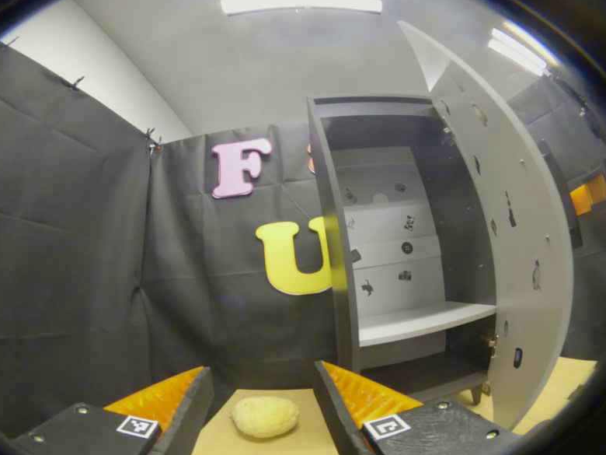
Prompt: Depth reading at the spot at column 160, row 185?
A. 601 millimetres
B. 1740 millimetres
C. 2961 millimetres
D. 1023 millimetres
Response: D.

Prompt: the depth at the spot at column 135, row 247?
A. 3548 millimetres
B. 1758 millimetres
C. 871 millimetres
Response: C.

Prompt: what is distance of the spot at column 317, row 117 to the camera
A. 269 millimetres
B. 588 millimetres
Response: B.

